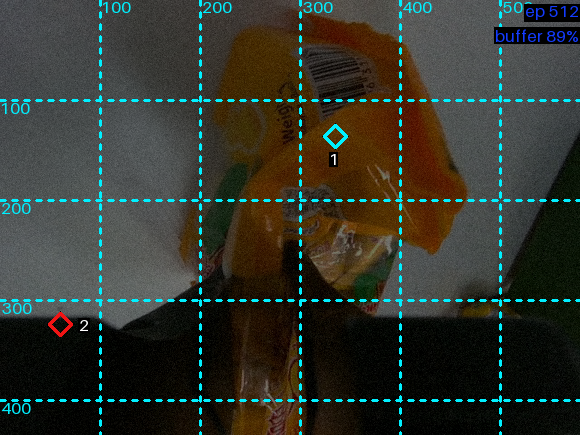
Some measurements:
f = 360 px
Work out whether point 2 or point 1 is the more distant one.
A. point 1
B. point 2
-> A. point 1
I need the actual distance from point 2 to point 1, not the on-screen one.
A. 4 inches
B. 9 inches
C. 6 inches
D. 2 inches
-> A. 4 inches
